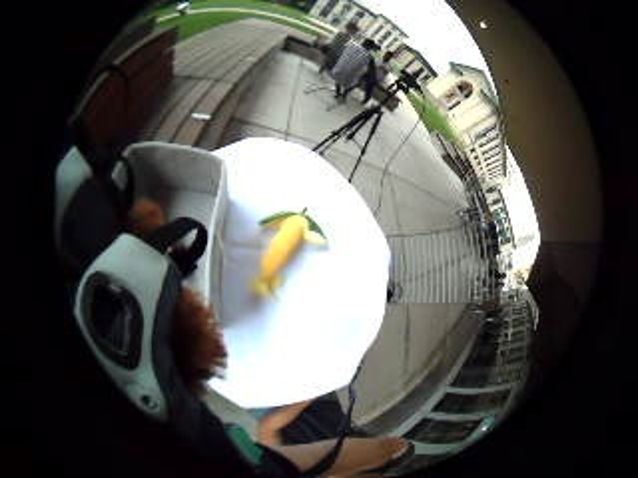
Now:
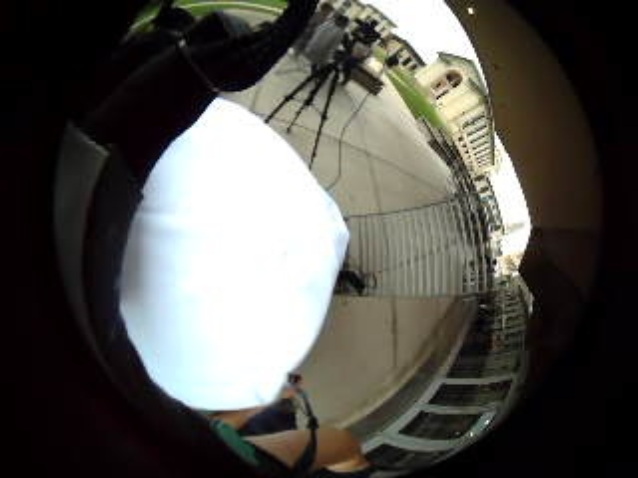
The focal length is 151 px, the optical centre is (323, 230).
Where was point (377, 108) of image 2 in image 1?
[394, 124]
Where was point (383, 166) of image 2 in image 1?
[401, 184]
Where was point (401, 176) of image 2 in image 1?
[417, 193]
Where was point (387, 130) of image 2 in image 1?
[404, 147]
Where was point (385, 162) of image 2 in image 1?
[403, 180]
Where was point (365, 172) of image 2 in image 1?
[386, 191]
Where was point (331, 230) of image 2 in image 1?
[382, 256]
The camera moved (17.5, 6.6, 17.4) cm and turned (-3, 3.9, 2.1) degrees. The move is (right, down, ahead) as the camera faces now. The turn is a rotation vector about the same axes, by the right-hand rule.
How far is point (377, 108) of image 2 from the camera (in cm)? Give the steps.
In image 1: (394, 124)
Lens distortion: too large to triangulate
Depth by eye ≈ 273.5 cm
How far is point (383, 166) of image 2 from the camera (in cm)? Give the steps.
In image 1: (401, 184)
Lens distortion: too large to triangulate
Depth by eye ≈ 211.9 cm
